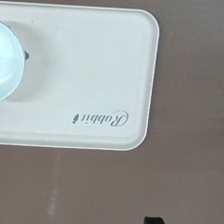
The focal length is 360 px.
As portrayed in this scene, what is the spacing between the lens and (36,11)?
1.666 ft

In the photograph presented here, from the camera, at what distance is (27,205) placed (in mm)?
608

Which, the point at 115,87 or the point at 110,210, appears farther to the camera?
the point at 110,210

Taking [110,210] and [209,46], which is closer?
[209,46]

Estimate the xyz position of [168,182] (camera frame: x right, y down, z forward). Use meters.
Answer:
(0.091, 0.115, 0.629)

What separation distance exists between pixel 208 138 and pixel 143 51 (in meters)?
0.18

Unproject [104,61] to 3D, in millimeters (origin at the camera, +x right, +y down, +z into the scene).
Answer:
(-12, -76, 546)

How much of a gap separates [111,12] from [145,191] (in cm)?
30.1

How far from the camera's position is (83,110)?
1.857ft

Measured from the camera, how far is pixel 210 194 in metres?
0.65

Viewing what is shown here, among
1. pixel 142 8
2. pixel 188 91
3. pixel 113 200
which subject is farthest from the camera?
pixel 113 200

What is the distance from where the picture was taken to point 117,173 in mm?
611

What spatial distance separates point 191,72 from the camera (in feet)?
1.88

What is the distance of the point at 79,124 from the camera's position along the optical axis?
572mm

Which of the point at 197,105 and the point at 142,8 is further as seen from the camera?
the point at 197,105

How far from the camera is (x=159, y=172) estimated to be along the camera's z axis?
62.1cm

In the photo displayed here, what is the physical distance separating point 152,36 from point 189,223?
333mm

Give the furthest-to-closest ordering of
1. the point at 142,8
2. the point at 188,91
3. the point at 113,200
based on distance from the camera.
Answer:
the point at 113,200
the point at 188,91
the point at 142,8

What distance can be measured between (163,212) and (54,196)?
187mm

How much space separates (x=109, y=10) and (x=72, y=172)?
0.27 meters

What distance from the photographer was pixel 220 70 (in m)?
0.58

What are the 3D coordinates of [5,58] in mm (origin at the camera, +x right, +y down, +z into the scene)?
(-153, -77, 503)

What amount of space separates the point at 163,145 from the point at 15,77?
0.869 ft
